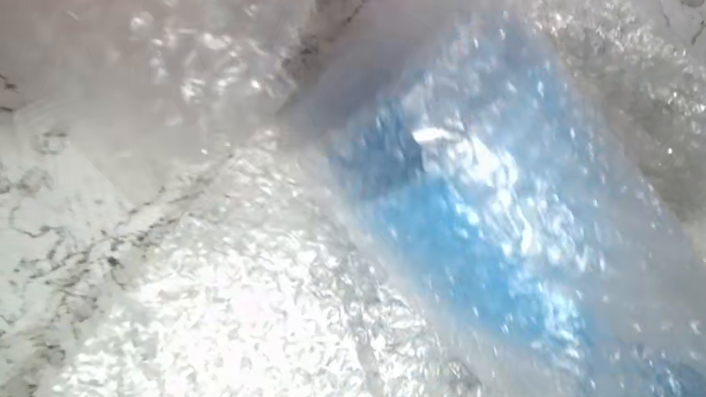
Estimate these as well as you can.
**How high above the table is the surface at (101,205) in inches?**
0.0 in

